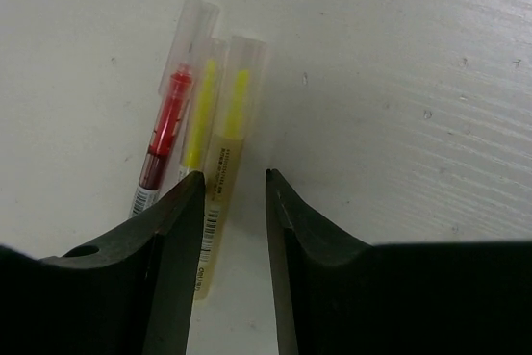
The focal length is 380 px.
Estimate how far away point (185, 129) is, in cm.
16.4
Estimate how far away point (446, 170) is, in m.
0.128
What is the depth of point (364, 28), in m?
0.131
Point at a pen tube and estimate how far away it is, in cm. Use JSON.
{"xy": [247, 53], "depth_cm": 14.8}
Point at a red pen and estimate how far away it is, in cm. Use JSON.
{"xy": [198, 17], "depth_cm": 15.1}
